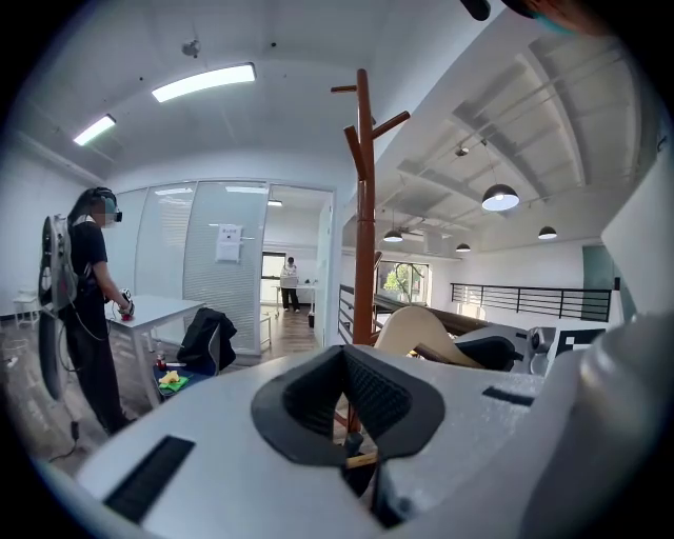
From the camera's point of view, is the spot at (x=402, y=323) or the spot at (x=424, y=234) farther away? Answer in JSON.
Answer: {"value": "spot at (x=424, y=234)"}
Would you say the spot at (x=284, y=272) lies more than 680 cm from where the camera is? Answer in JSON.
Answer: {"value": false}
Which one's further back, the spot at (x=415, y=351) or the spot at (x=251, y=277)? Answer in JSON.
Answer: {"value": "spot at (x=251, y=277)"}
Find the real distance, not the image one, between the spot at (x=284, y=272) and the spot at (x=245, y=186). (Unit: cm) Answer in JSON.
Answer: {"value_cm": 241}
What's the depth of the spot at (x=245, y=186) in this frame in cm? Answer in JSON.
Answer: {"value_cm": 190}
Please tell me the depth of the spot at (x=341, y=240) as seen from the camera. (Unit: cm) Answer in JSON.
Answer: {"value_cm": 215}
